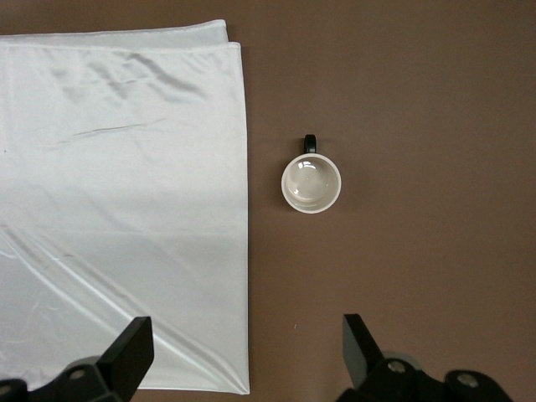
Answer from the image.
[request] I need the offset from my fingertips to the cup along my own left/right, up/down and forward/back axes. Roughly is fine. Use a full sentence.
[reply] In the tool frame, the cup is offset from the fingertips by 92 mm right, 54 mm up and 437 mm forward.
